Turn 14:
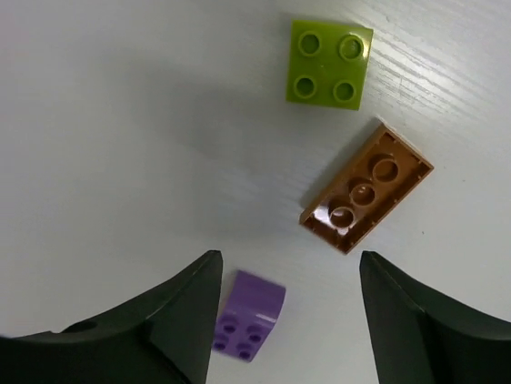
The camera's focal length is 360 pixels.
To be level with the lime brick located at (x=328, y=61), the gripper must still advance 0.05 m.
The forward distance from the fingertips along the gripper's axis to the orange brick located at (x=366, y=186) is 0.04 m.
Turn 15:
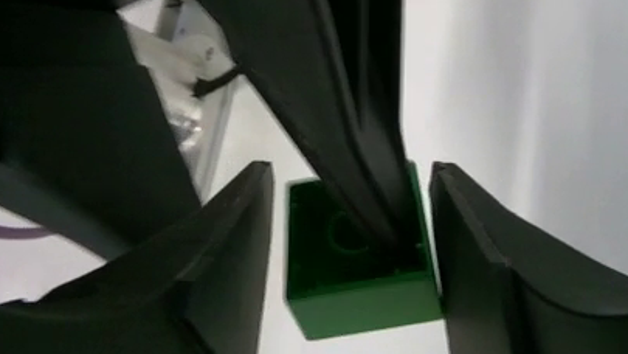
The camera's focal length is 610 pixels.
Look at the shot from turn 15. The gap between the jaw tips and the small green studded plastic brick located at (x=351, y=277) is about 0.03 m.
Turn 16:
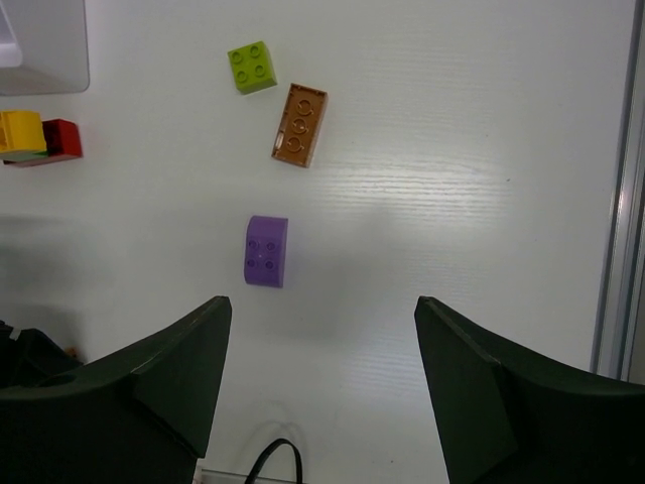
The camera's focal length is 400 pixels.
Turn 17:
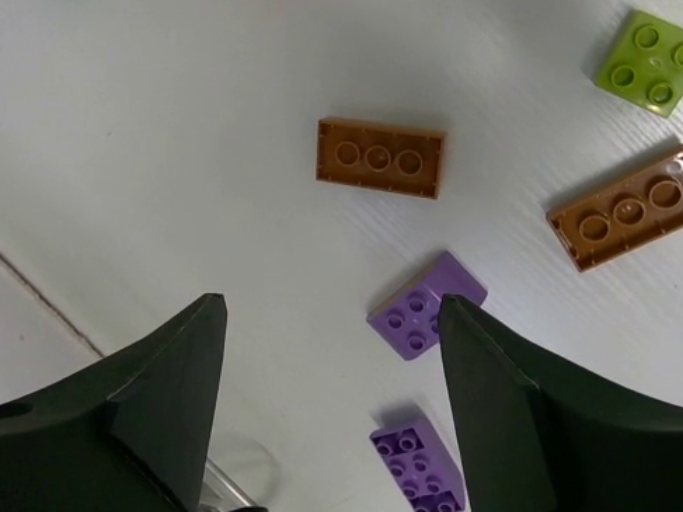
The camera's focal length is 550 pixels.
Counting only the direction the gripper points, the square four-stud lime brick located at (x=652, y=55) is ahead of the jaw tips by 0.11 m.
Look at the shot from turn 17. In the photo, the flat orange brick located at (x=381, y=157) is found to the right of the gripper.
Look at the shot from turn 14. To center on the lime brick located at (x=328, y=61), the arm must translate right.
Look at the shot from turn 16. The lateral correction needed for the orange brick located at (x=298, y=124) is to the left.
